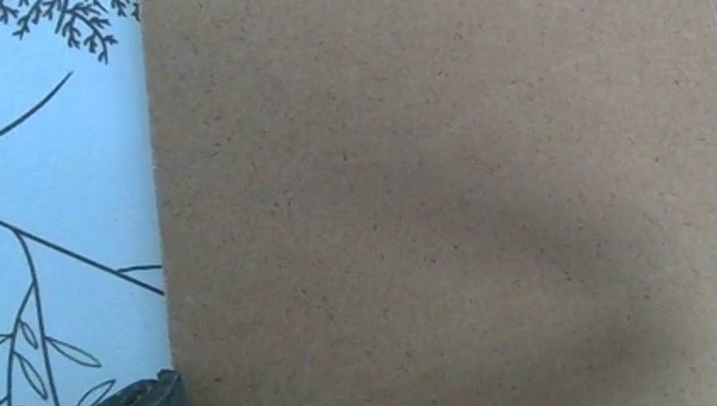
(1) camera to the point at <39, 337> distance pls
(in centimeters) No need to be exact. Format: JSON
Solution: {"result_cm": 11}
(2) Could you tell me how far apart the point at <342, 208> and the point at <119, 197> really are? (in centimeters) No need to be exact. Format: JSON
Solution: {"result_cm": 3}
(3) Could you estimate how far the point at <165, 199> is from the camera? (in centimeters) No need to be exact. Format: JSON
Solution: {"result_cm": 11}
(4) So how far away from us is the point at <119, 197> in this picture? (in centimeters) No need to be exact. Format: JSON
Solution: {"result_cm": 11}
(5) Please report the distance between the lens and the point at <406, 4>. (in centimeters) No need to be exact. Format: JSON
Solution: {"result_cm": 12}
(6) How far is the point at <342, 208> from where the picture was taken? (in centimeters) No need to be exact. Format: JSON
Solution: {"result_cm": 11}
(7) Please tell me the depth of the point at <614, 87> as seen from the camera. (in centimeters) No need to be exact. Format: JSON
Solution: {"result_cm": 12}
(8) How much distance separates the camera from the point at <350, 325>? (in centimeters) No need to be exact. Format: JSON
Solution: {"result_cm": 11}
